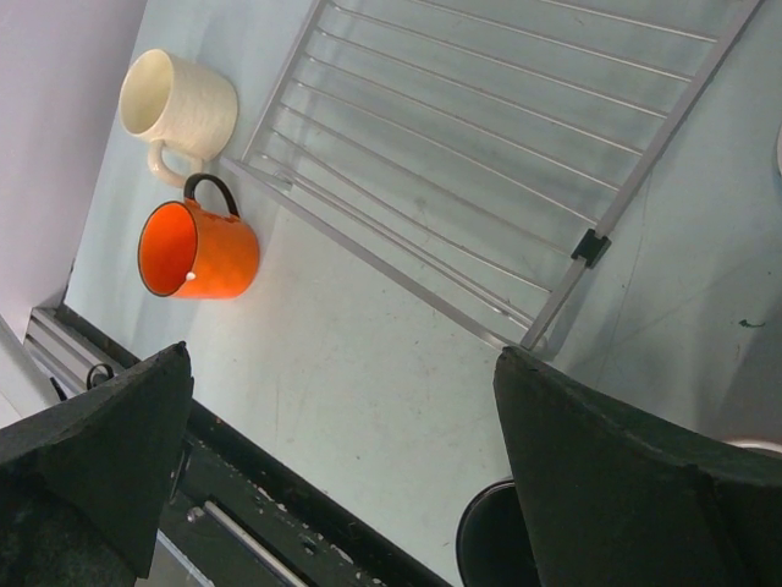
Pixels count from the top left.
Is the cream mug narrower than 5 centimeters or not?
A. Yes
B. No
B
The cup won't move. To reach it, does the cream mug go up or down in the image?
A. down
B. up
A
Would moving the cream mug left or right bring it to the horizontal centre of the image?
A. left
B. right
B
